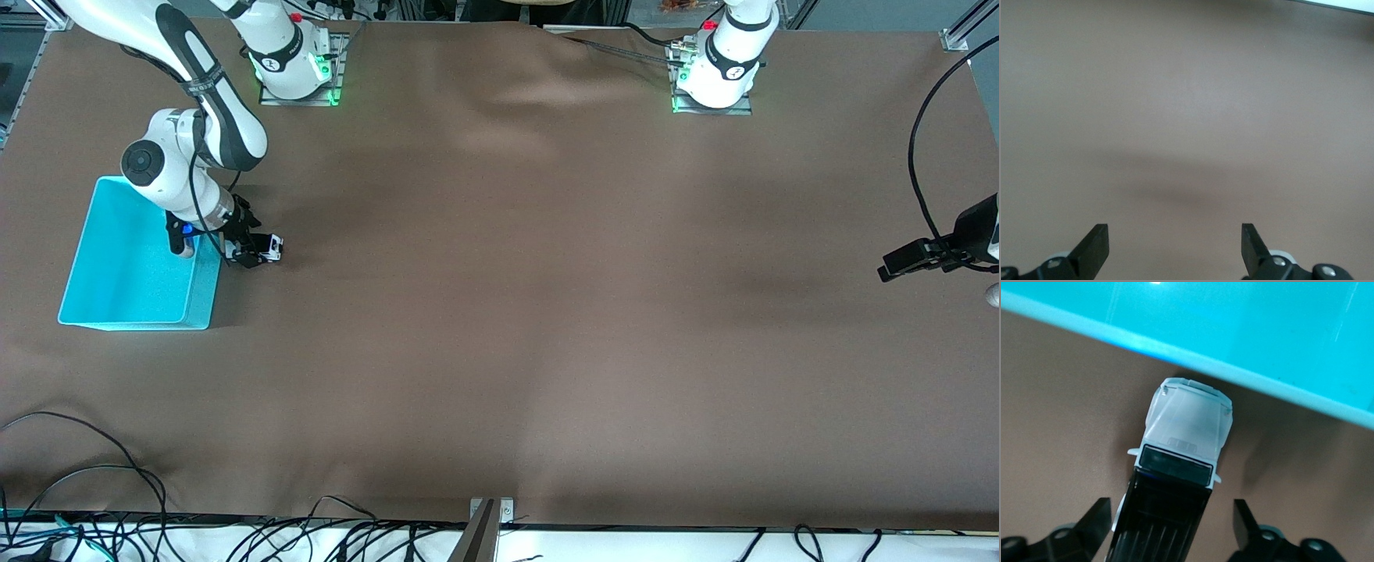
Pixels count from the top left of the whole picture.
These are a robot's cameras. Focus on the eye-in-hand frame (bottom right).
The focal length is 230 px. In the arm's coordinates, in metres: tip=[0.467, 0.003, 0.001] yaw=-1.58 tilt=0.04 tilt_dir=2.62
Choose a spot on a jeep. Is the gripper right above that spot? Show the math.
Jeep: pixel (1187, 428)
Spot straight below the gripper: (1173, 505)
Offset right in the image ~ 0.011 m
Offset up in the image ~ 0.062 m
Image right, in the arm's axes = (cos(yaw), sin(yaw)) = (cos(-1.58), sin(-1.58)) = (-0.009, -1.000)
Image up, in the arm's axes = (-sin(yaw), cos(yaw)) = (1.000, -0.009)
Move = offset right * image right + offset up * image up = 0.011 * (-0.009, -1.000) + 0.062 * (1.000, -0.009) = (0.062, -0.012) m
New position = tip + move = (0.467, 0.003) + (0.062, -0.012) = (0.529, -0.009) m
Length of the move = sqrt(0.062**2 + (-0.012)**2) = 0.063 m
Lined up (within 0.02 m)? 0.063 >= 0.02, so no
